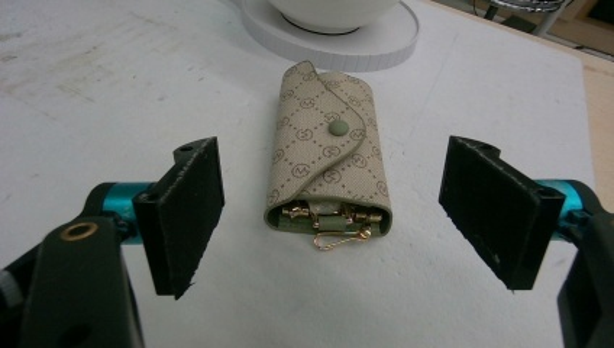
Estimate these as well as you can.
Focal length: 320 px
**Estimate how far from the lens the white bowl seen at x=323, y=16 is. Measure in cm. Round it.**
23 centimeters

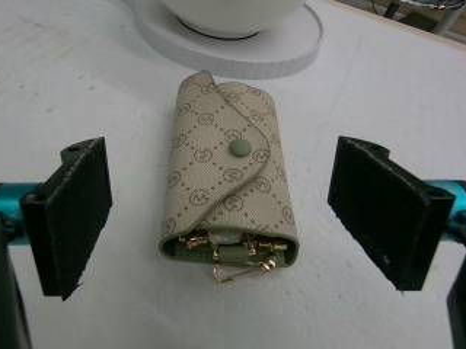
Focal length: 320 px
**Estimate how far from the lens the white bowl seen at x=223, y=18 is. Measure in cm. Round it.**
22 centimeters

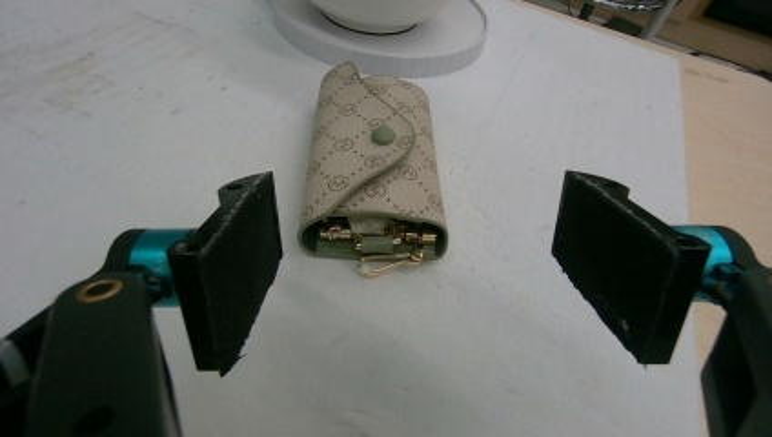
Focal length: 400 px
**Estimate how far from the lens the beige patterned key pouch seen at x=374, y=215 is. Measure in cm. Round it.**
15 centimeters

